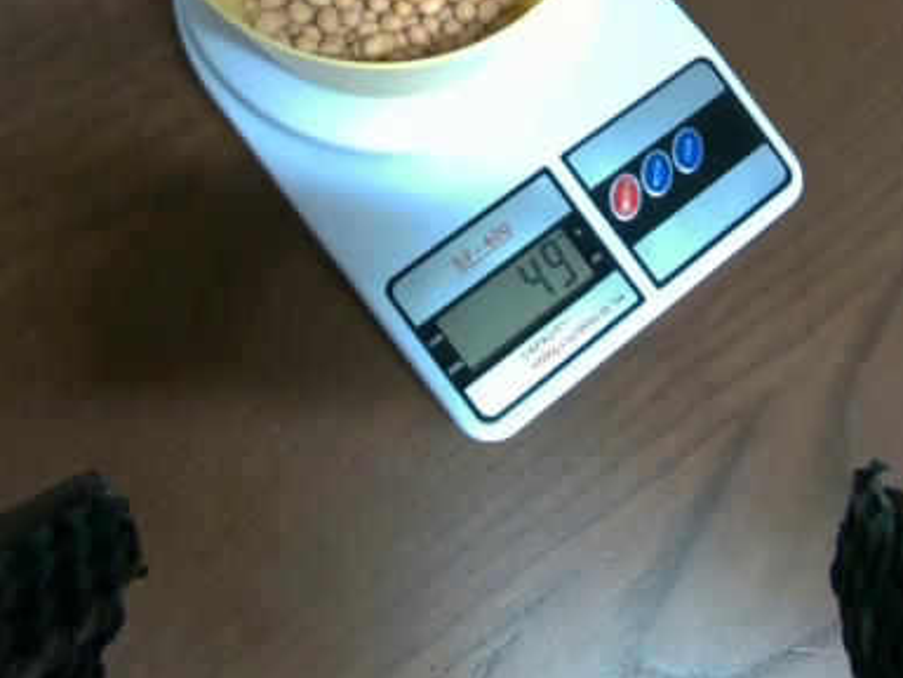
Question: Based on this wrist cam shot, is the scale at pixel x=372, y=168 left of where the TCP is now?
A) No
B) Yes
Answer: B

